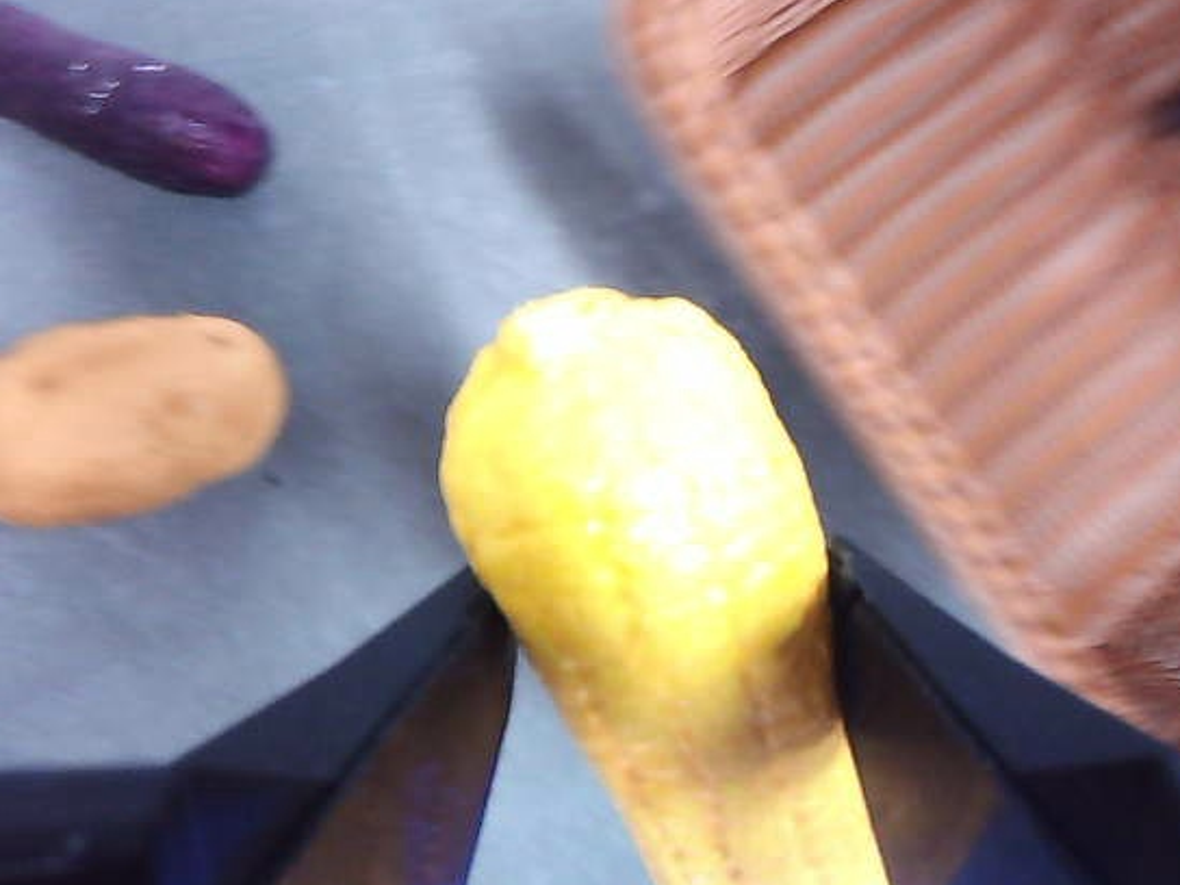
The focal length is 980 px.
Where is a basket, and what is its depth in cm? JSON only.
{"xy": [1005, 352], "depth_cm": 39.2}
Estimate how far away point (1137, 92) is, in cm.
39.3
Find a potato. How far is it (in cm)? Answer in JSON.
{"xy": [122, 417], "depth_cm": 28.2}
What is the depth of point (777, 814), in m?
0.142
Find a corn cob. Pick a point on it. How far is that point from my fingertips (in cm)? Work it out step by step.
Where the fingertips would meet: at (672, 571), depth: about 13.3 cm
Corn cob: at (638, 526), depth: about 12.1 cm
Ahead = object depth - fingertip depth = 12.1 - 13.3 = -1.2 cm
Right of the fingertips: about -0.4 cm
Down from the fingertips: about -0.8 cm
Total distance = sqrt(ahead^2 + right^2 + down^2) = sqrt((-1.2)^2 + (-0.4)^2 + (-0.8)^2) = 1.5 cm
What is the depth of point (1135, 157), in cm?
39.9
